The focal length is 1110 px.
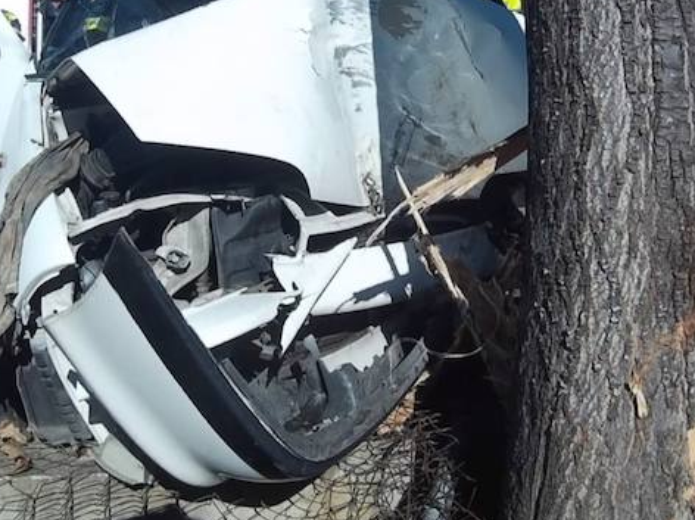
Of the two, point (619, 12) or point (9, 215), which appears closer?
point (619, 12)

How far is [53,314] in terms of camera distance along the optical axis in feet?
11.4

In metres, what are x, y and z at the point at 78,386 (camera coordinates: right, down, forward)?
(-0.85, 0.40, 3.57)

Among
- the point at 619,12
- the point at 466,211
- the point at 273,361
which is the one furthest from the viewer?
the point at 466,211

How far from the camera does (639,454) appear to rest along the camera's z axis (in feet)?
9.08

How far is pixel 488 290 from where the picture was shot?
12.5 feet

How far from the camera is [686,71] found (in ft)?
8.72

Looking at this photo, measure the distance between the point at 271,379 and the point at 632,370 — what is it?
1.25m

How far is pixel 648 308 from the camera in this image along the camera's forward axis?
2.69 meters

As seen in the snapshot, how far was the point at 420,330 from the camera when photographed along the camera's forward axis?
3.98m

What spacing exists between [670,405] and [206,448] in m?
1.33

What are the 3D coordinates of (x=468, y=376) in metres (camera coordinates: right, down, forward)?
(0.46, 0.44, 4.27)

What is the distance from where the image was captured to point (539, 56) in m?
2.72

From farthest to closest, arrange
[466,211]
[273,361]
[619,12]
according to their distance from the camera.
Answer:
[466,211] → [273,361] → [619,12]

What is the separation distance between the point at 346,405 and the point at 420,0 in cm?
159

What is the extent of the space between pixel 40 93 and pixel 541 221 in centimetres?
210

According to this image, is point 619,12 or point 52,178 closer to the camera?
point 619,12

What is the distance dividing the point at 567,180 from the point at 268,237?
130 centimetres

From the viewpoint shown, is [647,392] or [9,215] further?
[9,215]

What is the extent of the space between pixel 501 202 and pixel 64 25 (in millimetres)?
1998

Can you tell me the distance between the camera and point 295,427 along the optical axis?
3392mm

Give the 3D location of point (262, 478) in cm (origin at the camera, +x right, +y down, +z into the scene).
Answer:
(-25, 64, 334)

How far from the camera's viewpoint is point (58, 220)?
3.68 meters
